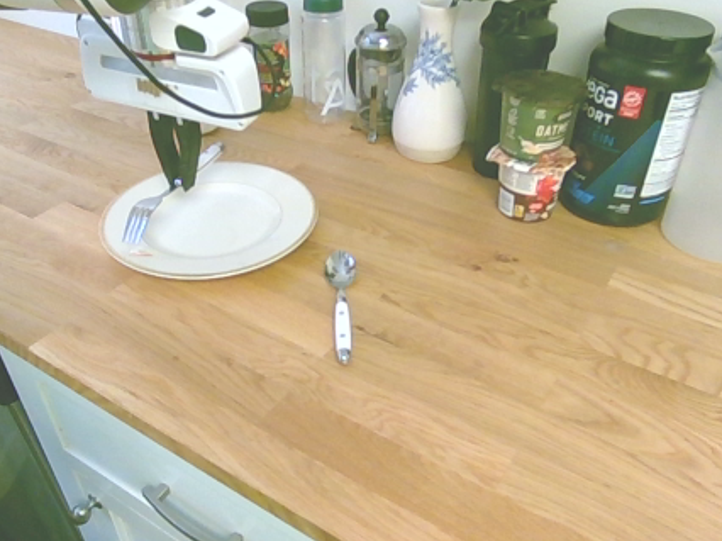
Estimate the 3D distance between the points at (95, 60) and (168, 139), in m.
0.106
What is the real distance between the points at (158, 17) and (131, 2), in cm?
8.0
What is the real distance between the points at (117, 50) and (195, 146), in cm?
12.4
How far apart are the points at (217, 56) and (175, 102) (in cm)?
8.3
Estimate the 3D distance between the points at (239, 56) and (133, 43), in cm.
9.9
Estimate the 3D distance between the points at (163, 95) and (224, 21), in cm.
10.6
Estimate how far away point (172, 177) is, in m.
0.756
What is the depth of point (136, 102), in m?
0.702
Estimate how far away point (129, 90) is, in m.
0.695
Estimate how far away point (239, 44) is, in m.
0.647
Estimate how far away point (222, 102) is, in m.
0.655
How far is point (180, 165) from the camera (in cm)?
74.0
